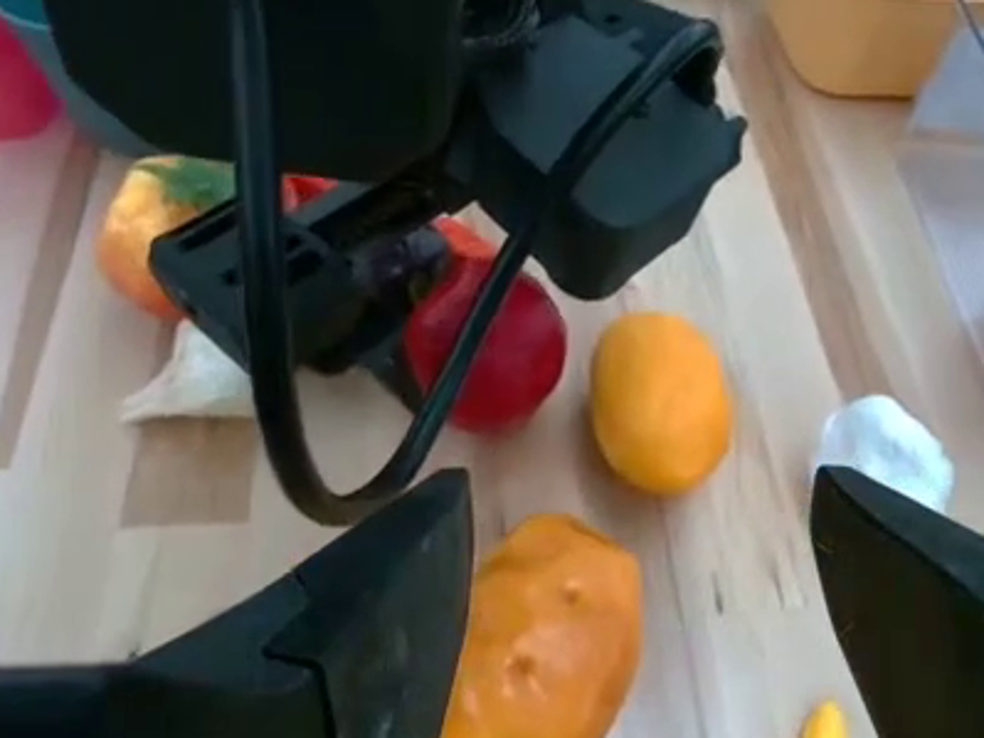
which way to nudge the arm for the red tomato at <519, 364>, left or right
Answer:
left
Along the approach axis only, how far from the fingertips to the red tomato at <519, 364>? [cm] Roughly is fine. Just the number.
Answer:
19
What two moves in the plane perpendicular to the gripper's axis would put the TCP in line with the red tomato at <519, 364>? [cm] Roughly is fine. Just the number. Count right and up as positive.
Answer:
[-3, -5]
